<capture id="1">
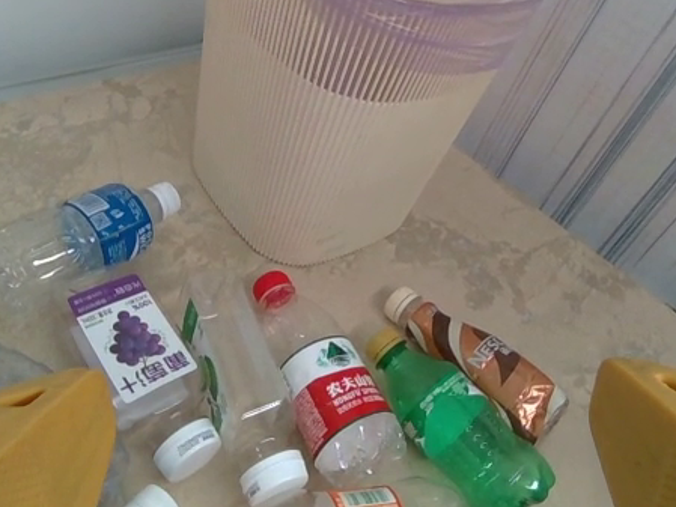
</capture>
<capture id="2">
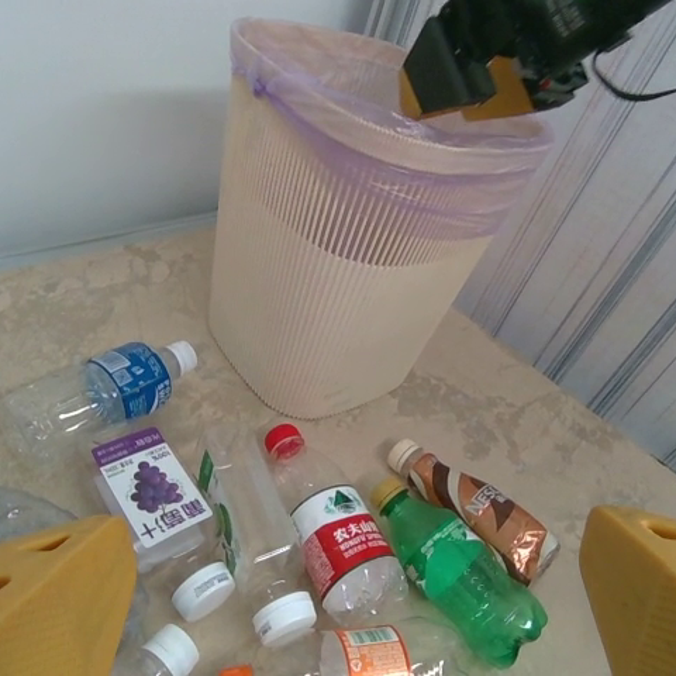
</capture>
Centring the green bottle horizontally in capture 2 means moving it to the left.
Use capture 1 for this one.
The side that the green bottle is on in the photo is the right.
